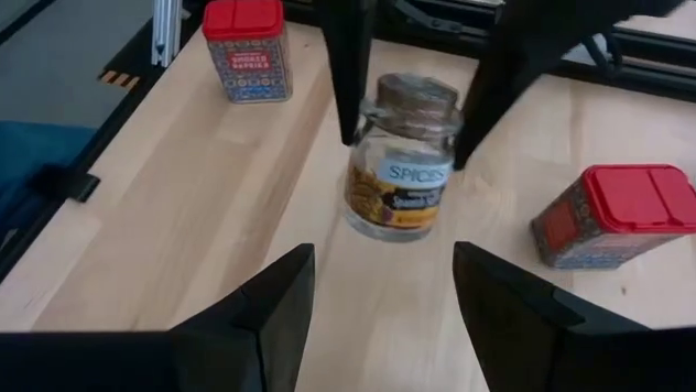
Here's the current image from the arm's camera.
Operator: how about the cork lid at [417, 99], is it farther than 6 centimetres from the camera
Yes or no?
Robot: Yes.
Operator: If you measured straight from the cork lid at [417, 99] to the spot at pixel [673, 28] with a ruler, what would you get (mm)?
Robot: Roughly 472 millimetres.
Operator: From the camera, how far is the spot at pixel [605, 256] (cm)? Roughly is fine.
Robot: Looks like 25 centimetres.
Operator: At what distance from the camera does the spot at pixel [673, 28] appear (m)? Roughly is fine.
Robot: Maybe 0.40 metres.
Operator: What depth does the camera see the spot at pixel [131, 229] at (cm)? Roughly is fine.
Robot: About 29 centimetres.
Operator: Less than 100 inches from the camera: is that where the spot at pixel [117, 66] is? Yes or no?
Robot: Yes.
